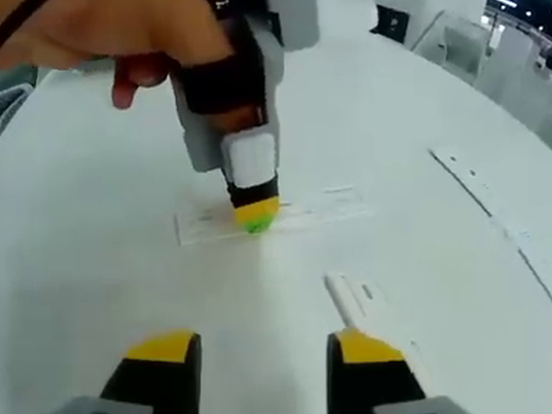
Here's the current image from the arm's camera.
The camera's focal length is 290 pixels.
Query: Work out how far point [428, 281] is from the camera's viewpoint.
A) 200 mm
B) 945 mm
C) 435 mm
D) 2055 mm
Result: A) 200 mm
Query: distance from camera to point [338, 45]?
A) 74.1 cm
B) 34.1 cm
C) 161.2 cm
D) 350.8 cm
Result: A) 74.1 cm
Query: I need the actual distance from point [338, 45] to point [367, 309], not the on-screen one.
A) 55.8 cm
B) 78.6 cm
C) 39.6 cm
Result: B) 78.6 cm
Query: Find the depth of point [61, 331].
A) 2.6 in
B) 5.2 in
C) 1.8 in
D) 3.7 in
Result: B) 5.2 in
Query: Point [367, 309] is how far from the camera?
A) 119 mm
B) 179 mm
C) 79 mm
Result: B) 179 mm
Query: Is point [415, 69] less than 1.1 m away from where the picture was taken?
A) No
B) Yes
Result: B) Yes
